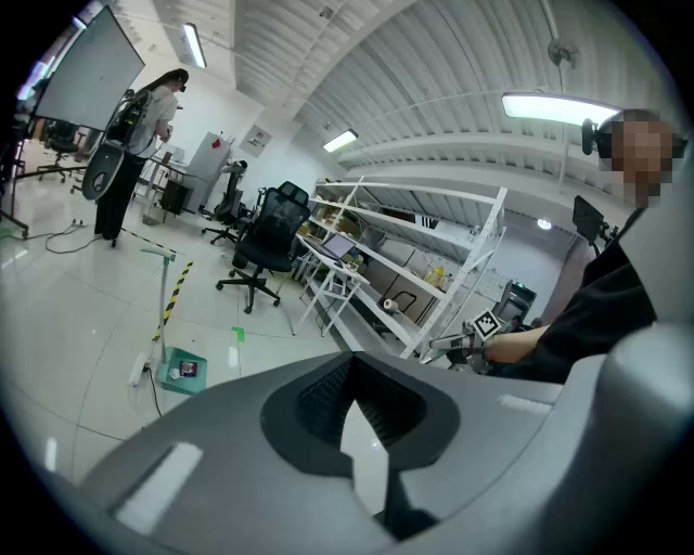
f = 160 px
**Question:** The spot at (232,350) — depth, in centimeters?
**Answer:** 89.2 cm

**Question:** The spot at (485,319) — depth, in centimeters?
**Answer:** 35.3 cm

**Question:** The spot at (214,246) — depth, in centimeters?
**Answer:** 191.1 cm

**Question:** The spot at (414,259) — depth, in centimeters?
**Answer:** 317.3 cm

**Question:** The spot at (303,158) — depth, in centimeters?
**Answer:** 334.9 cm

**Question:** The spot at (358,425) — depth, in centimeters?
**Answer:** 91.4 cm

